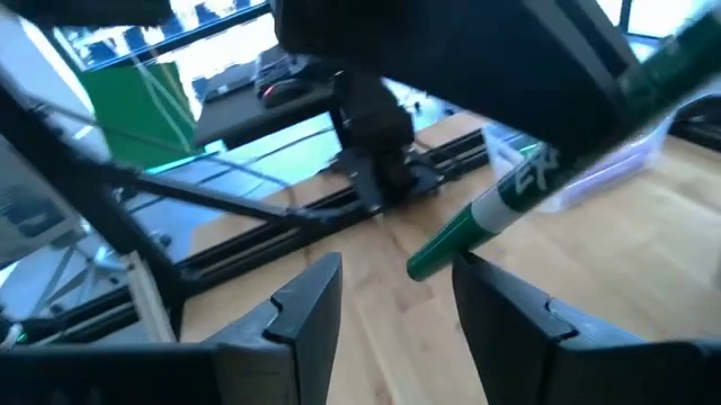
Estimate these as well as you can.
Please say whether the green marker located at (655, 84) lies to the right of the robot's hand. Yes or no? Yes.
